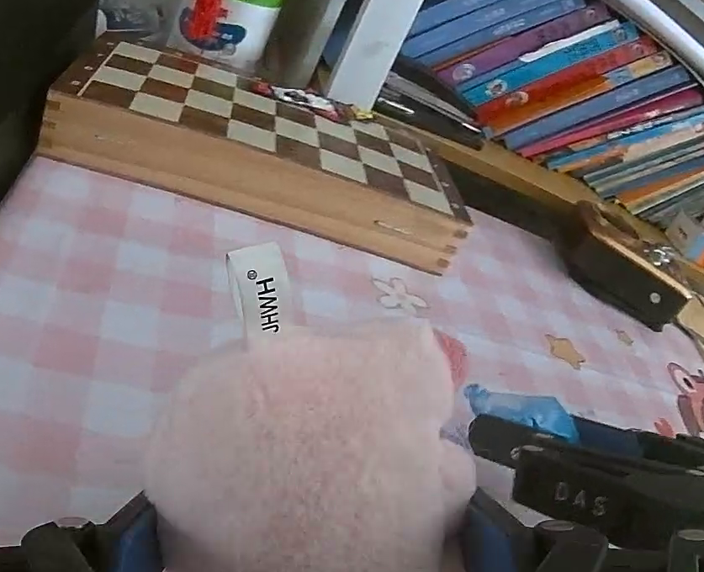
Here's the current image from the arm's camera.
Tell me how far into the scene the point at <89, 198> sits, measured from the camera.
about 0.34 meters
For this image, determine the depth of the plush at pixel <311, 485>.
about 0.11 meters
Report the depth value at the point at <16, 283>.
about 0.27 meters
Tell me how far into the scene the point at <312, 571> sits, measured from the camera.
about 0.11 meters
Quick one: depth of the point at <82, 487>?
about 0.20 meters
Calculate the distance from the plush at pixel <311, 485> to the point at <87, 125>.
about 0.31 meters
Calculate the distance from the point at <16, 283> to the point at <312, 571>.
about 0.23 meters
